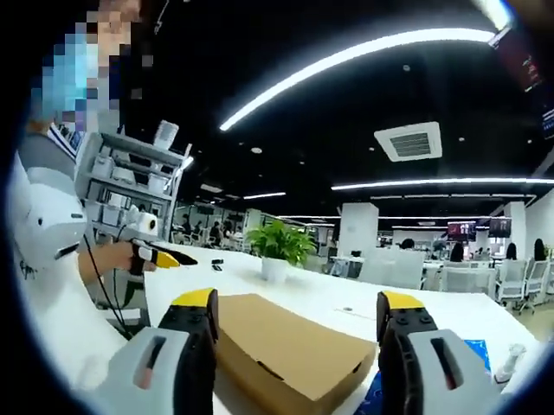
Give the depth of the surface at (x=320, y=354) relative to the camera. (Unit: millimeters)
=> about 174 mm
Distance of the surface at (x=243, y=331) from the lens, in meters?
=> about 0.213 m
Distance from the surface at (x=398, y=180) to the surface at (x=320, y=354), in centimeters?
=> about 410.9 cm
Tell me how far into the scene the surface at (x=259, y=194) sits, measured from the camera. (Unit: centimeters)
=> about 558.0 cm
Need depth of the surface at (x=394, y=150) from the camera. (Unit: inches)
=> about 92.1 in
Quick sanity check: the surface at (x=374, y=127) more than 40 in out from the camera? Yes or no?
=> yes
